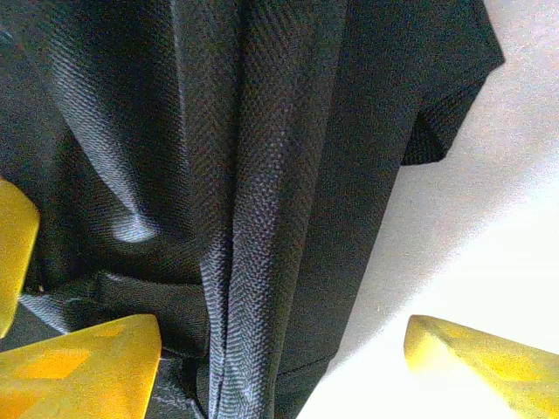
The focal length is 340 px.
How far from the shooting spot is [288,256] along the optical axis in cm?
7.5

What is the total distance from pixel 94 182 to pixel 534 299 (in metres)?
0.154

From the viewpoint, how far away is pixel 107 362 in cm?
6.8

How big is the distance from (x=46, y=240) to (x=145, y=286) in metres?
0.035

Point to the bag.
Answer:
(262, 175)

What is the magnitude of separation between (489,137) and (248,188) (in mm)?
92

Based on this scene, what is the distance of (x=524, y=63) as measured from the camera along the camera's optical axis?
10.6 cm

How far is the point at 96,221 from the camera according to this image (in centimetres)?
11.4

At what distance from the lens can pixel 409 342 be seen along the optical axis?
92mm

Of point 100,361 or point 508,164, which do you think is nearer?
point 100,361

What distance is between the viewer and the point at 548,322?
118 mm

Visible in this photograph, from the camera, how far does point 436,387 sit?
79mm

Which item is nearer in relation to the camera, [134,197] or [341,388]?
[134,197]

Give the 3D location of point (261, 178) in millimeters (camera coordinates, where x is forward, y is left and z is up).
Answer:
(70, 3, 6)

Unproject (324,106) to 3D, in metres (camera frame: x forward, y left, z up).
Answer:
(0.066, -0.009, 0.020)

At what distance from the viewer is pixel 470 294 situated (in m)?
0.131

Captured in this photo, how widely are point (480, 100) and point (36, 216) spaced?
15.1 cm

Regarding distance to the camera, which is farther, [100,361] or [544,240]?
[544,240]
